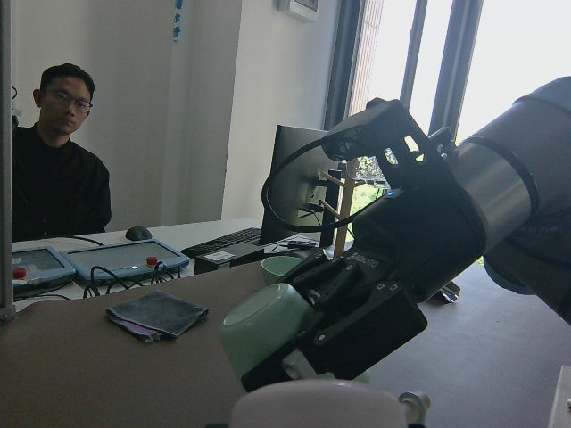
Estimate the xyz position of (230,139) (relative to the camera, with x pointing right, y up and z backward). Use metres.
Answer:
(-0.340, 0.473, -2.552)

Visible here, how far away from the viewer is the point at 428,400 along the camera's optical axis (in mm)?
286

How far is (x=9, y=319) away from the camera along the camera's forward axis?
627mm

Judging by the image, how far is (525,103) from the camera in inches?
12.49

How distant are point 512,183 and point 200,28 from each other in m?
2.593

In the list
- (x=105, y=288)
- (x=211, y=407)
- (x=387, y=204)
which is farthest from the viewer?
(x=105, y=288)

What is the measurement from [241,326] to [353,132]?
15.0cm

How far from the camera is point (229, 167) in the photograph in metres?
2.611

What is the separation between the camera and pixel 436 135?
11.93 inches

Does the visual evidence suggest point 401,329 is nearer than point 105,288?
Yes

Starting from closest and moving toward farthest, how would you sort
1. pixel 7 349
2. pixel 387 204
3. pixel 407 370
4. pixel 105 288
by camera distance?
pixel 387 204 → pixel 7 349 → pixel 407 370 → pixel 105 288

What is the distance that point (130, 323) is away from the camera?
2.168ft

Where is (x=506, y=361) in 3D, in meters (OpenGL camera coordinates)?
(0.375, -0.248, -0.705)

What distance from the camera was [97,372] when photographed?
1.767 feet

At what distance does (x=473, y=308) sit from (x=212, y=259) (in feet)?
2.187

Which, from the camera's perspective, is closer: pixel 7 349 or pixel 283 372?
pixel 283 372

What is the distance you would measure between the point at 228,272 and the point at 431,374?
495 millimetres

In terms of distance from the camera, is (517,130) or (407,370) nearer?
(517,130)

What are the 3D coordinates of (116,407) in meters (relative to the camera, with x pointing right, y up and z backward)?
(-0.197, -0.222, -0.481)

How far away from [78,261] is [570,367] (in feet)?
3.694

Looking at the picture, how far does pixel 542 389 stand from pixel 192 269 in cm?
89.3

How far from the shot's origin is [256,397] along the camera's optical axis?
0.418ft

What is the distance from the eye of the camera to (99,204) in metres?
1.740
